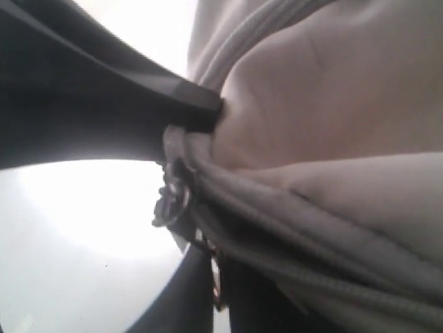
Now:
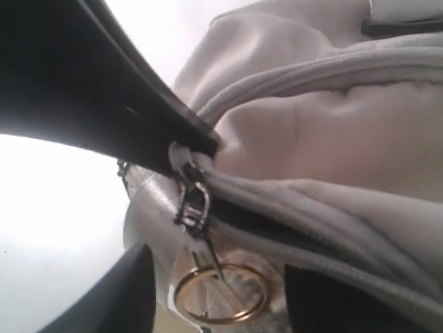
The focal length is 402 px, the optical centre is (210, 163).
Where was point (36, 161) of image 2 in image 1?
[112, 178]
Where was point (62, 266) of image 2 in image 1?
[159, 267]
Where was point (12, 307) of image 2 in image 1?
[127, 315]
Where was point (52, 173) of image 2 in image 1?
[128, 184]
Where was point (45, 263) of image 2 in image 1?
[144, 268]
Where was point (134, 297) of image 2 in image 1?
on the gripper
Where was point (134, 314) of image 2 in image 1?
on the gripper
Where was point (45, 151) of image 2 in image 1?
[117, 167]
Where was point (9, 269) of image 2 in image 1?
[115, 282]
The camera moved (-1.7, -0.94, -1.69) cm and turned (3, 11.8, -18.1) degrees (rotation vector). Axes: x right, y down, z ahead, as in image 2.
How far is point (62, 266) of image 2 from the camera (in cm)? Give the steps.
Same point in image 1: (159, 267)
Lens distortion: small
Without the rotation = (159, 267) rotated by (-3, -11.8, 18.1) degrees = (35, 260)
Shift in x = 35 − 62 = -27 px
Pixels from centre = 35 − 210 = -175 px
Depth = (focal length × move right − pixels from centre × move ahead) ÷ shift = (402 × (-1.7) − (-175) × (-1.69)) ÷ (-27) = (-683.4 − 295.75) ÷ (-27) = -979.15 ÷ (-27) = 36.3 cm
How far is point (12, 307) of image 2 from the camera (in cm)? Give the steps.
Same point in image 1: (127, 315)
Lens distortion: small
Without the rotation = (127, 315) rotated by (-3, -11.8, 18.1) degrees = (-19, 302)
Shift in x = -19 − 12 = -31 px
Pixels from centre = -19 − 210 = -229 px
Depth = (focal length × move right − pixels from centre × move ahead) ÷ shift = (402 × (-1.7) − (-229) × (-1.69)) ÷ (-31) = (-683.4 − 387.01) ÷ (-31) = -1070.41 ÷ (-31) = 34.5 cm
